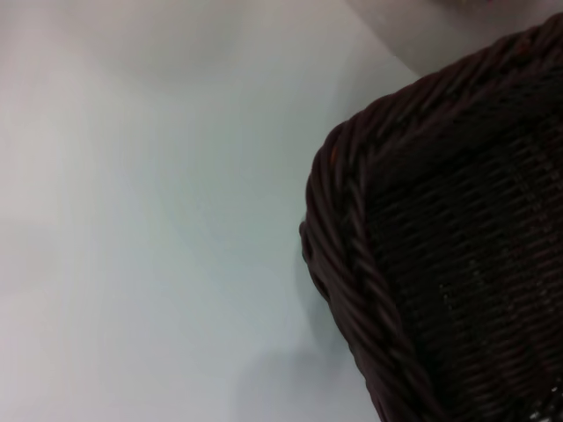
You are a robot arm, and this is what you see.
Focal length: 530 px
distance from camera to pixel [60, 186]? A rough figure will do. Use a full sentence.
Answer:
The estimated depth of pixel [60, 186] from the camera is 9 in.
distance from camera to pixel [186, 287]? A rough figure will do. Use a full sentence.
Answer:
The estimated depth of pixel [186, 287] from the camera is 9 in.
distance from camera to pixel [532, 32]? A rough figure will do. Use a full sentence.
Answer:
The estimated depth of pixel [532, 32] from the camera is 7 in.
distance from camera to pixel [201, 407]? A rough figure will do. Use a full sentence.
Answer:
The estimated depth of pixel [201, 407] from the camera is 9 in.
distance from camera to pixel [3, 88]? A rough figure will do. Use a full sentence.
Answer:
The estimated depth of pixel [3, 88] from the camera is 9 in.
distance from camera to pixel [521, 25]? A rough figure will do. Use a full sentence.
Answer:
The estimated depth of pixel [521, 25] from the camera is 12 in.
